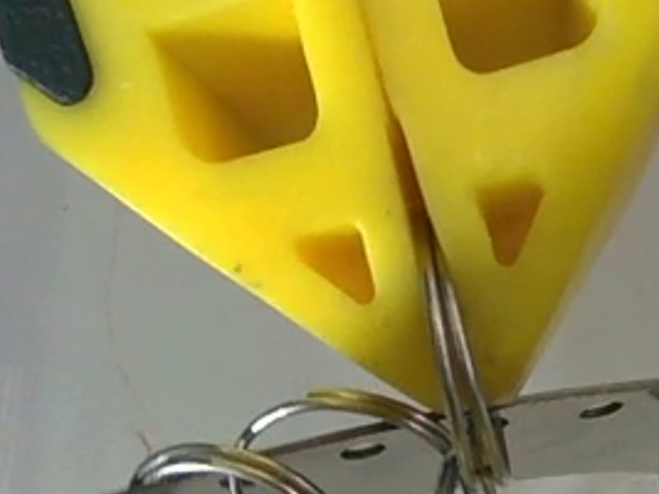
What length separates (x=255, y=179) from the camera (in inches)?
2.77

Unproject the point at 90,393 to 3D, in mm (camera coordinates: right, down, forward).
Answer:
(-63, 39, 260)

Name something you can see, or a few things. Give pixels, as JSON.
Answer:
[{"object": "flat silvery strip", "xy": [593, 416]}]

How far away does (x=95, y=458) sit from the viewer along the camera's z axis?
250 millimetres

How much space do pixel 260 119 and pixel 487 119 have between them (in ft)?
0.070

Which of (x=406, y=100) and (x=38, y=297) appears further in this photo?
(x=38, y=297)

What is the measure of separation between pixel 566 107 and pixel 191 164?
1.05 inches

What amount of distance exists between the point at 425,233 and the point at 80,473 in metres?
0.200

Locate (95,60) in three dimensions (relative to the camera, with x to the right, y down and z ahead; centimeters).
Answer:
(-1.6, -1.3, 7.1)

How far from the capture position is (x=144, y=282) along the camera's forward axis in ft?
0.907

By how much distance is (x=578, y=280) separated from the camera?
0.075 metres

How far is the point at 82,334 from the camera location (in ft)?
0.881

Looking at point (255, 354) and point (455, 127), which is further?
point (255, 354)

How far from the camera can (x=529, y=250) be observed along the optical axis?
69mm

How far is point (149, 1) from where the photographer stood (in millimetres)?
70

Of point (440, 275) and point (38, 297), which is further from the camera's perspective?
point (38, 297)

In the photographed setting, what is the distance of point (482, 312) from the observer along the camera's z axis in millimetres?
71
